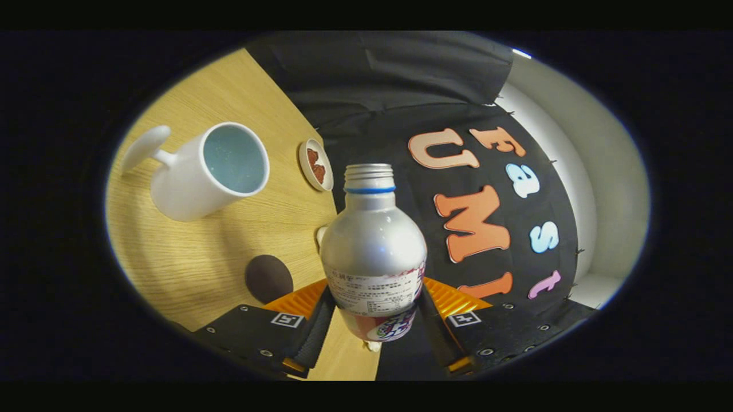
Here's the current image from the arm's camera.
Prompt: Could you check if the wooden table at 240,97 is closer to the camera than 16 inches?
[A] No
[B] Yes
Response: [B] Yes

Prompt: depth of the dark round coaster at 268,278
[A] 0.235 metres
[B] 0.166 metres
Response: [A] 0.235 metres

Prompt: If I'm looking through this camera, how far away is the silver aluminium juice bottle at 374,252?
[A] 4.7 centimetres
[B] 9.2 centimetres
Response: [B] 9.2 centimetres

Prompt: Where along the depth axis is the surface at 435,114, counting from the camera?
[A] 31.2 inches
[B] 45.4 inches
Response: [A] 31.2 inches

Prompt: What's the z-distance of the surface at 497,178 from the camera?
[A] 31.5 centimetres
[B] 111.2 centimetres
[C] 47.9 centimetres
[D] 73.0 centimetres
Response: [D] 73.0 centimetres

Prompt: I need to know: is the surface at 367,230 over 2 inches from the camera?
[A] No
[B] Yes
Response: [B] Yes

